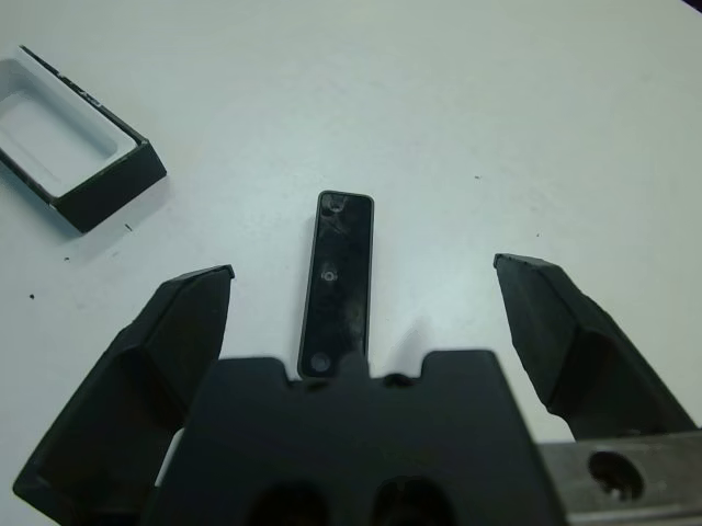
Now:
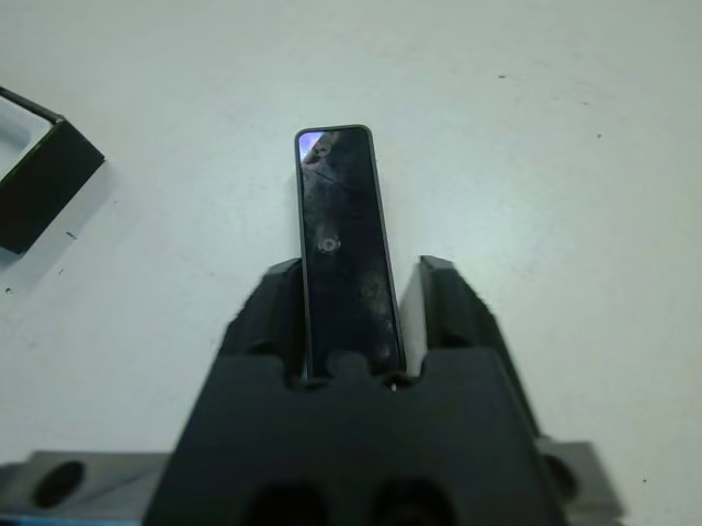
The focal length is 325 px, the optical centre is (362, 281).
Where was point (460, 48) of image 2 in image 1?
[451, 148]
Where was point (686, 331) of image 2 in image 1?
hidden
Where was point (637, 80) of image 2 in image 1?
[577, 197]
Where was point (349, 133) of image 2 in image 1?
[358, 200]
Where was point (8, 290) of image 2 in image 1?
[66, 259]
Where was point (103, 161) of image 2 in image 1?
[165, 175]
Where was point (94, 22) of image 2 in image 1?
[173, 59]
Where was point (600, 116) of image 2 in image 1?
[542, 219]
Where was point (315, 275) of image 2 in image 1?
[314, 296]
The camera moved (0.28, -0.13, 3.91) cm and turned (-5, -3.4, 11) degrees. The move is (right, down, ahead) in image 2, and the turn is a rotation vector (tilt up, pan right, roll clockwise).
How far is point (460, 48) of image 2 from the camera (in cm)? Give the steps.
In image 1: (451, 148)
Lens distortion: small
With the camera's turn undone = (451, 148) rotated by (5, 3.4, -11) degrees = (445, 94)
Parallax in y = 94 - 48 = 46 px
Pixels from centre = 94 - 281 = -187 px
Depth = (focal length * move down - pixels from centre * move ahead) / parallax = (325 * (-0.13) - (-187) * 3.91) / 46 = (-42.25 - (-731.17)) / 46 = 688.92 / 46 = 15.0 cm
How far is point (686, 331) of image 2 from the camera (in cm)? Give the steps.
In image 1: hidden, so can't triangulate
Depth: about 11.1 cm
